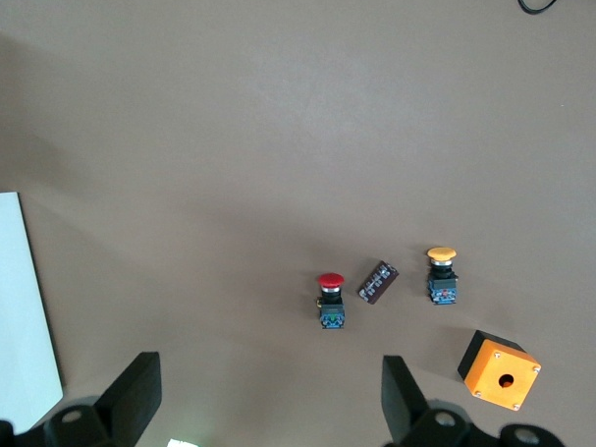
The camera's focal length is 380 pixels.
Operator: Need the closer of pixel (46, 365) and pixel (462, 72) to the camera.
Robot: Between pixel (46, 365) and pixel (462, 72), the one closer to the camera is pixel (462, 72).
Operator: Report the depth value at pixel (446, 313). Use m.
Robot: The camera's distance to pixel (446, 313) comes out to 0.581 meters.
Operator: In terms of distance from the camera, by what margin does pixel (211, 51) exceed pixel (144, 399)? Use m.
Robot: From the viewpoint, pixel (211, 51) is farther than pixel (144, 399) by approximately 0.398 meters.
Operator: Find the depth of pixel (31, 138). Use m.
Robot: Looking through the camera, pixel (31, 138) is about 0.572 meters away.
Operator: Under 0.9 meters from the camera, pixel (273, 307)?
Robot: yes
